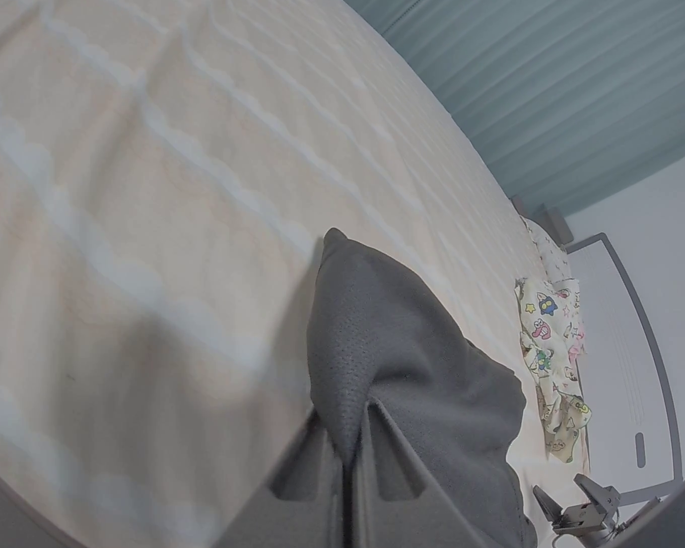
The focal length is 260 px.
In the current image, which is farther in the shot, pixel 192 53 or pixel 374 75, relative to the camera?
pixel 374 75

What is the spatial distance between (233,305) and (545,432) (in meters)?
0.622

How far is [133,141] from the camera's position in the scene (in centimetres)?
10.1

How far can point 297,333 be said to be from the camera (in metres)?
0.133

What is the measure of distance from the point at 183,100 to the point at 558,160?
6.385 ft

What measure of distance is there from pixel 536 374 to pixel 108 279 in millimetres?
602

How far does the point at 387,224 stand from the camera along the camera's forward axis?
9.14 inches

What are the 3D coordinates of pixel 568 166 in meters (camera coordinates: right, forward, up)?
(1.454, 1.267, 0.679)

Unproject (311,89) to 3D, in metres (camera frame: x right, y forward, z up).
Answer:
(-0.033, 0.233, 0.190)

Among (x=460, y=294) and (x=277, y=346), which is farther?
(x=460, y=294)

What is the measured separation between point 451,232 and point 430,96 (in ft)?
2.772

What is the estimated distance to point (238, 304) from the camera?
11.6 centimetres

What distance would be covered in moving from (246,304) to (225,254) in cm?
2.7

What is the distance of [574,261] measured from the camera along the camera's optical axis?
1.300 metres

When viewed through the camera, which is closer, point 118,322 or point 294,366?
point 118,322

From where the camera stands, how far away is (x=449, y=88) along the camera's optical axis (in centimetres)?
115.8

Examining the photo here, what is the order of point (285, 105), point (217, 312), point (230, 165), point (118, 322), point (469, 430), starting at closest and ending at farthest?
point (118, 322), point (217, 312), point (230, 165), point (469, 430), point (285, 105)

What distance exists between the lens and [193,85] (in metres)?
0.137

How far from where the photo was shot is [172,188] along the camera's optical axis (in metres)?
0.111

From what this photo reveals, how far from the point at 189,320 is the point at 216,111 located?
5.35 inches

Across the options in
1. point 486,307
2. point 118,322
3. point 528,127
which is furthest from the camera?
point 528,127

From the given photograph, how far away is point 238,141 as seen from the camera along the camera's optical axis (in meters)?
0.149

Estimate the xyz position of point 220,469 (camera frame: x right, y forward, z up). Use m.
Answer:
(-0.048, 0.083, -0.077)
